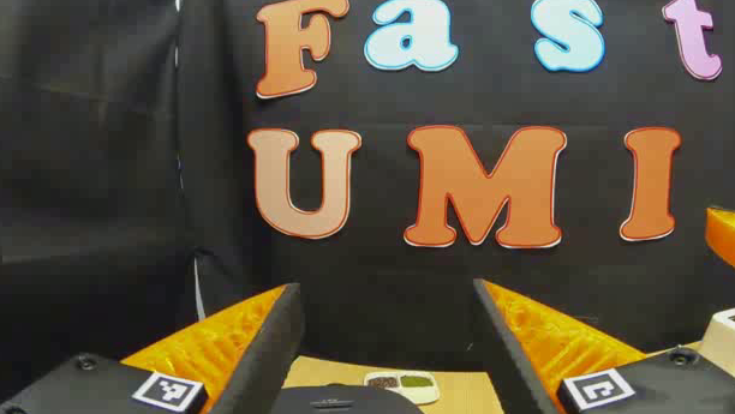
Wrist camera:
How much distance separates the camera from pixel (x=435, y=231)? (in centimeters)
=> Approx. 84.4 cm
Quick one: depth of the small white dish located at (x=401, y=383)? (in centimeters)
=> Approx. 80.3 cm
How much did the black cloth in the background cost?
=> The photo can't show that.
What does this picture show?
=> A gripper with two orange and black fingers points toward a black cloth backdrop decorated with large colorful letters, with part of a light wooden-looking surface below.
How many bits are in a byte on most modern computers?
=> Eight bits.
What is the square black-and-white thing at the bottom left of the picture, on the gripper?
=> It's a printed square marker with a black-and-white pattern.
